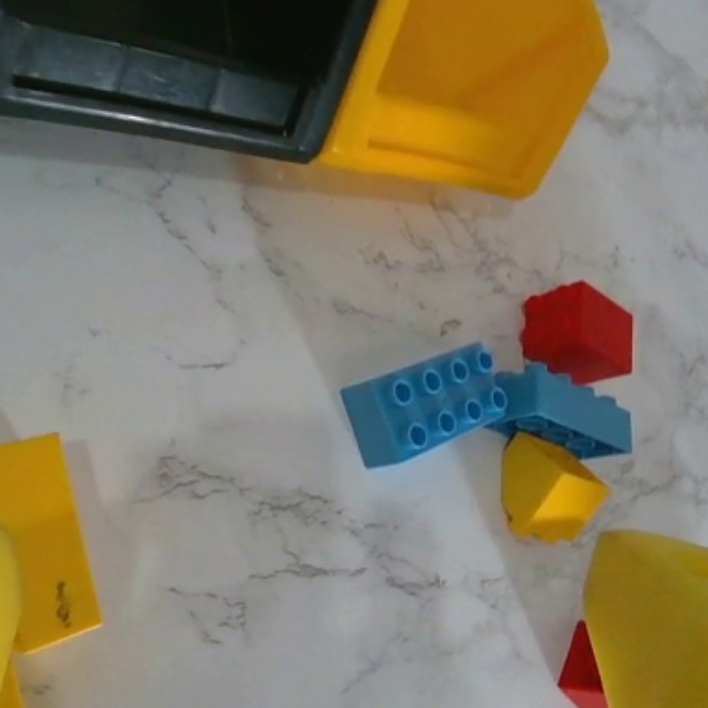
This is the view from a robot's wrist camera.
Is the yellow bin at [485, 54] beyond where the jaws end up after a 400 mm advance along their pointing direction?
no
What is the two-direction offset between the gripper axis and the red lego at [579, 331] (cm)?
To center the red lego at [579, 331] on the tool axis, the gripper moves 11.9 cm to the right and 7.9 cm down.
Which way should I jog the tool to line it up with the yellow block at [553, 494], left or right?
From what I can see, right.
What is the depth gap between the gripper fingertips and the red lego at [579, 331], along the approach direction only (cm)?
Roughly 20.8 cm ahead of the tips.
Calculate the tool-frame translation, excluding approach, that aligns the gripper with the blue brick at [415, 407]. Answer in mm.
In gripper coordinates, pointing the fingers straight at the blue brick at [415, 407] calls for a shift of 40 mm to the right and 79 mm down.
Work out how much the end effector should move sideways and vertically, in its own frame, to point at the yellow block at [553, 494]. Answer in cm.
Move 9.9 cm to the right and 12.2 cm down.
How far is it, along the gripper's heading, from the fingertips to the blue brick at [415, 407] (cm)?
14.9 cm or so.
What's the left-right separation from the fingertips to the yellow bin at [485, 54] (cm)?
About 8.1 cm to the right.
